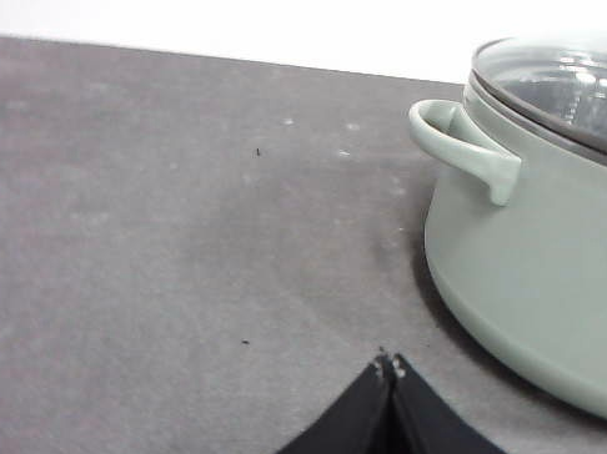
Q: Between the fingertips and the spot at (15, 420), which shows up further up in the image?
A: the fingertips
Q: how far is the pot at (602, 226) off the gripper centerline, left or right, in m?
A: right: 0.087 metres
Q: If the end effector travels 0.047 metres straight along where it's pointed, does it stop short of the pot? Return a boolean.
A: true
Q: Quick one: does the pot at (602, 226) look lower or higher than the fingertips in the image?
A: higher
